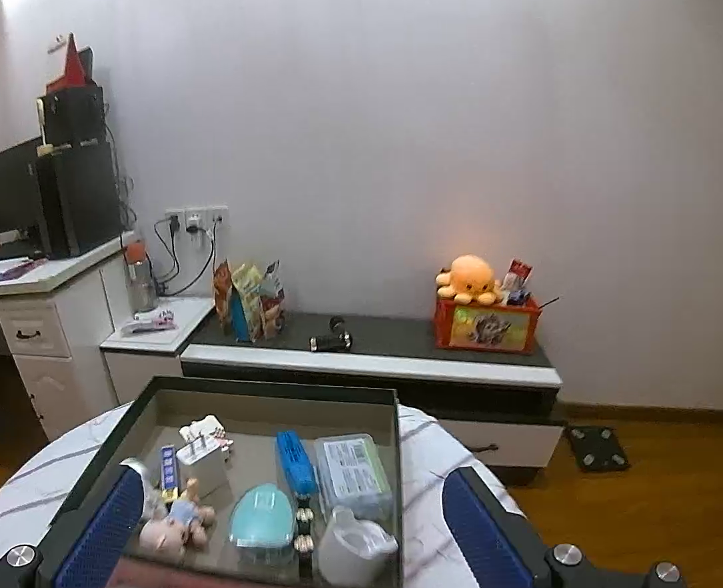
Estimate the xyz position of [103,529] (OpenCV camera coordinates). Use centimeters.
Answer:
(-6.0, 5.5, 7.1)

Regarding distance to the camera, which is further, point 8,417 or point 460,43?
point 8,417

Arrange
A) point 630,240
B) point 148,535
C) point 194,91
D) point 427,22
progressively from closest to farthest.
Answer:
1. point 148,535
2. point 427,22
3. point 194,91
4. point 630,240

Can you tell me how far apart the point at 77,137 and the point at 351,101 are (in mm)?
892

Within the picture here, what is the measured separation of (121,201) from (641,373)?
226.4 centimetres

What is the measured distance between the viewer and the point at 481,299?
3.965ft

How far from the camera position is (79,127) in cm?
104.1

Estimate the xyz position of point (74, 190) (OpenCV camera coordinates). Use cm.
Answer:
(-89.0, -37.6, 105.8)

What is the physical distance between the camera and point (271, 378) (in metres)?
1.159

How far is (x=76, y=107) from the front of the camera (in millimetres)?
1006

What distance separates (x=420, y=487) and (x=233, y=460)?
7.54 inches

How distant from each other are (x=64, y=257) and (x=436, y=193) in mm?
1238

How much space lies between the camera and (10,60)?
110.6 cm

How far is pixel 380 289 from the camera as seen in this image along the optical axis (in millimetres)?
1448

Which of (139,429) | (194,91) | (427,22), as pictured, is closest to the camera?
(139,429)

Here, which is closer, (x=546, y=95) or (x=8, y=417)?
(x=546, y=95)

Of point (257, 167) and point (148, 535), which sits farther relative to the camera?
point (257, 167)

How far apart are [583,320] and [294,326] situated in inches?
43.34

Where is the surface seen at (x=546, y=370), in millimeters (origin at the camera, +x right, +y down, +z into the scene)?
(582, 212, 1176)

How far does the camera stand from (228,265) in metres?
1.428

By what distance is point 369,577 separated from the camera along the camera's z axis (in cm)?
23.9

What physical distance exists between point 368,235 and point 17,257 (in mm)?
1330

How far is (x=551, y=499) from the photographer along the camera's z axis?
3.798ft
